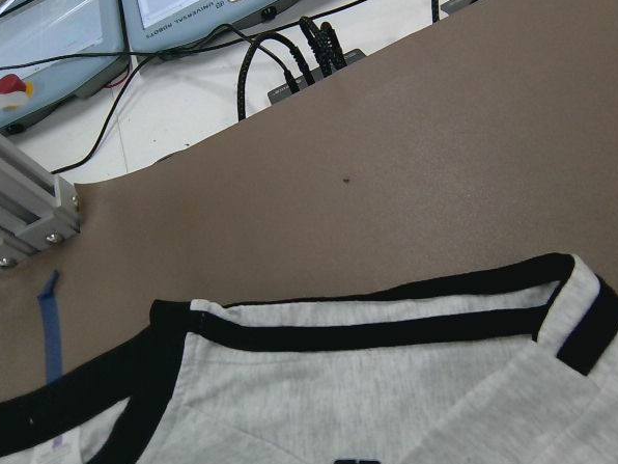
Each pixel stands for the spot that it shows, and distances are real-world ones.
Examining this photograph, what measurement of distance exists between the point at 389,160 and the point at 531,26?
0.121 metres

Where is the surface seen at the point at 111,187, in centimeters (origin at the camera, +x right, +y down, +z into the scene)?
(-12.6, -2.9, 30.8)

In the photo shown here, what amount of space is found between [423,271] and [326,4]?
0.374 m

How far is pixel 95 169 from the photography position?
49.3cm

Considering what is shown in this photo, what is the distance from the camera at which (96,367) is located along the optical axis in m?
0.252

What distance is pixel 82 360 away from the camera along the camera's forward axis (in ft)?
0.855

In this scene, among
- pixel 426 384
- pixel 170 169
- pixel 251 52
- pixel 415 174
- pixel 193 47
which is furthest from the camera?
pixel 193 47

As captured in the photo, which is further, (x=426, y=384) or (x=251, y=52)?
(x=251, y=52)

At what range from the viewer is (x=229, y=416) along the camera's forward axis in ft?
0.720

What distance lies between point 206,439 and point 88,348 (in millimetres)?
92

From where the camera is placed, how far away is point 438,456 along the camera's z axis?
0.581 ft

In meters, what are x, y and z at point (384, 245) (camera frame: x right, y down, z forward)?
(0.038, 0.007, 0.242)

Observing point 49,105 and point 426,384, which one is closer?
point 426,384

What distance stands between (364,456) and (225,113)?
0.359 meters

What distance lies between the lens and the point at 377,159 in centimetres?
26.8

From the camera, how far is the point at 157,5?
0.541 meters

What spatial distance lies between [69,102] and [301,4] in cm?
28.8

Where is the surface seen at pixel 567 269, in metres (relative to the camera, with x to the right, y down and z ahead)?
(0.112, 0.016, 0.205)

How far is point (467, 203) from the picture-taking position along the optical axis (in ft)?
0.785

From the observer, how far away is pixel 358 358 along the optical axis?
8.44 inches

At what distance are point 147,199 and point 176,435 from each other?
0.473 ft

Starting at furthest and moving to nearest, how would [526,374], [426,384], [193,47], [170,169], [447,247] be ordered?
1. [193,47]
2. [170,169]
3. [447,247]
4. [426,384]
5. [526,374]

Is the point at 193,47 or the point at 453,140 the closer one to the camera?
the point at 453,140
